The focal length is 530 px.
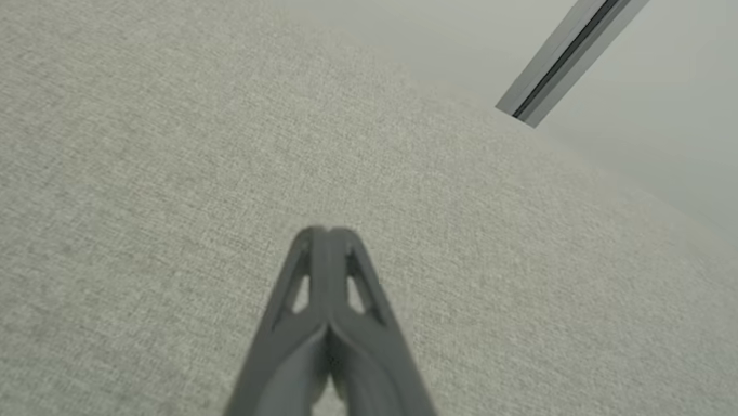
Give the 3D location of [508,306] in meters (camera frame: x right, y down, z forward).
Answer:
(0.065, 0.044, 0.247)

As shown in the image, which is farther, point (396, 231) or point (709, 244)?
point (709, 244)

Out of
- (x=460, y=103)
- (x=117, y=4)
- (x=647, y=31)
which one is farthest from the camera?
(x=647, y=31)

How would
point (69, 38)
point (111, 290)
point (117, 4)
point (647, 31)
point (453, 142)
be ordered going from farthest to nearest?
point (647, 31), point (453, 142), point (117, 4), point (69, 38), point (111, 290)

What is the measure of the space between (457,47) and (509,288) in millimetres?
528

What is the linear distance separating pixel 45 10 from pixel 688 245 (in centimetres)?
45.1

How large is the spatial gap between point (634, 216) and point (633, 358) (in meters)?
0.16

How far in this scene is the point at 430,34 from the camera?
0.71 metres

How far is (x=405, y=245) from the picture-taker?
242 mm

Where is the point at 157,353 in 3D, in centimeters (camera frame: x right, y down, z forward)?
(-6.4, 4.4, 15.7)

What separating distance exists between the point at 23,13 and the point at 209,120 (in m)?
0.10

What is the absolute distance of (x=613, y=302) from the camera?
0.959 feet

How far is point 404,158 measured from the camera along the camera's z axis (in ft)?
0.98

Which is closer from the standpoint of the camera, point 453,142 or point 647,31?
point 453,142

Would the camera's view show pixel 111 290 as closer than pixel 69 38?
Yes

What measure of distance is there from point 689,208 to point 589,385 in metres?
0.70

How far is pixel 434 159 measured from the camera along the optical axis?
313mm

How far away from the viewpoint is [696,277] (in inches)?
14.62

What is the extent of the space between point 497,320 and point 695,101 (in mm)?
648

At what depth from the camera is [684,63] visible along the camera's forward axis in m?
0.69

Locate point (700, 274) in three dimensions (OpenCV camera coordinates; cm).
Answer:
(23.4, 4.6, 37.9)

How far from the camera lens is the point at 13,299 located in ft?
0.49

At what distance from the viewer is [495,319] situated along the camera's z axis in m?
0.24
